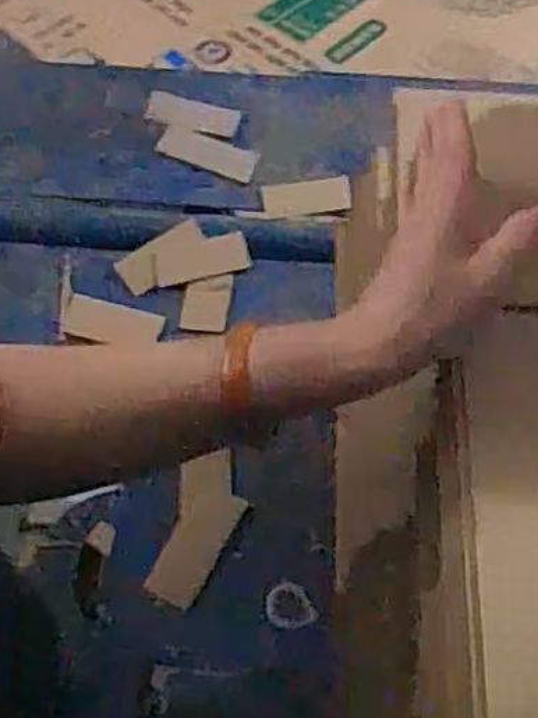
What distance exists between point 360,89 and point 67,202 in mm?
283

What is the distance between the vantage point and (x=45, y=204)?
0.725 m

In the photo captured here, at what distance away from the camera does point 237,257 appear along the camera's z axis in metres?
0.701

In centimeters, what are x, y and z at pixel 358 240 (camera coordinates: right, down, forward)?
(7.2, -9.6, 68.9)

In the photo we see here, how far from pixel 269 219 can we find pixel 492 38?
111.5 cm

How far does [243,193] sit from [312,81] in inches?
5.37

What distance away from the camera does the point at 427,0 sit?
161.2 cm

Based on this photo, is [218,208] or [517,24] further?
[517,24]

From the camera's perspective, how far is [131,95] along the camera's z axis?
76.7 centimetres

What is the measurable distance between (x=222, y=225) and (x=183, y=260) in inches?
1.84

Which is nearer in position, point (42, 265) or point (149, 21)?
point (42, 265)

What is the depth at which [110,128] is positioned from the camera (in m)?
0.754

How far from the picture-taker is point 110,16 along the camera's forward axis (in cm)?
159.3

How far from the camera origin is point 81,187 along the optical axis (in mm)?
733

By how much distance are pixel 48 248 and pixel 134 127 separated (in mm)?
142

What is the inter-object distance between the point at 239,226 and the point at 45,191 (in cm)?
17.3

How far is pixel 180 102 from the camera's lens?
30.23 inches

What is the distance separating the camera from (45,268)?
2.291 ft

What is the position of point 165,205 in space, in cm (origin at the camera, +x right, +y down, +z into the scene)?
(-8.9, -13.2, 72.7)

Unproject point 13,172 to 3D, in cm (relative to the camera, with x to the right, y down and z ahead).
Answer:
(-22.4, -16.3, 73.5)
